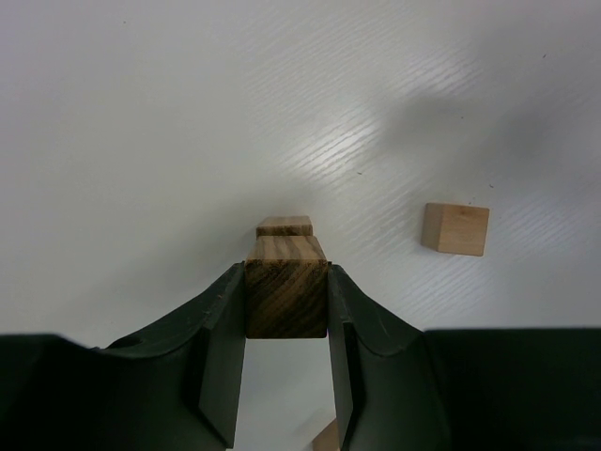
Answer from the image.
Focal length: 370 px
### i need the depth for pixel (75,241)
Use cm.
~24.7 centimetres.

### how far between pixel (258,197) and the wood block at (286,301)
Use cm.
~12.5 centimetres.

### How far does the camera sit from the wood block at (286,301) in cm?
~13.3 centimetres.

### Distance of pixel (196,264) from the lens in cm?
~25.0 centimetres.

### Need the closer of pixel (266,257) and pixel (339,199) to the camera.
Pixel (266,257).

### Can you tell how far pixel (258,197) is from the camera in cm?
~24.7 centimetres.

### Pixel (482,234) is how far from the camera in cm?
~22.3 centimetres.

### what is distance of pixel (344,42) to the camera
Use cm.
~23.8 centimetres.

